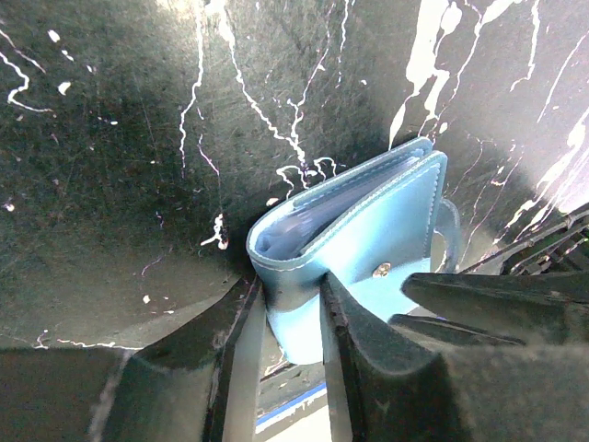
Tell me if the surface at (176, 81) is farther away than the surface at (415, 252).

Nope

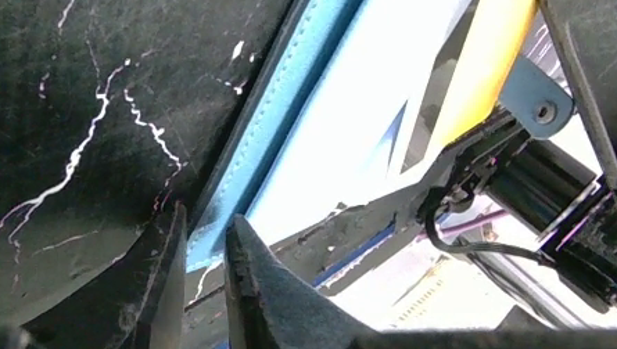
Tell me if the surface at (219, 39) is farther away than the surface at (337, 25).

Nope

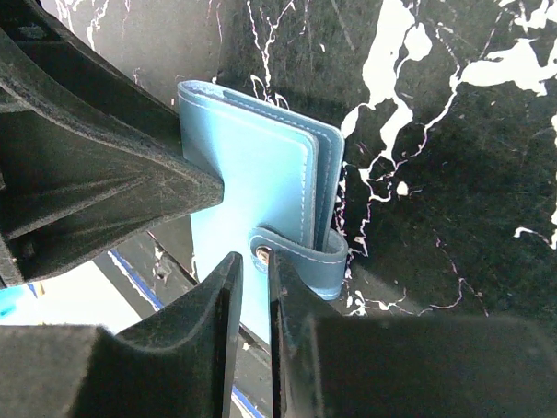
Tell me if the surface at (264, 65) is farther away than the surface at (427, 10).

Yep

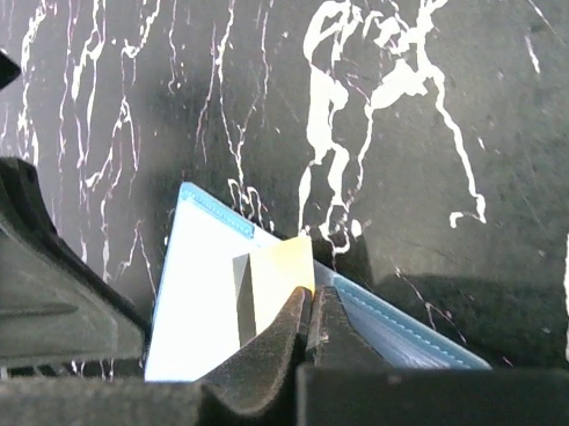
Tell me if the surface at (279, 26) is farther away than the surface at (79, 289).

Nope

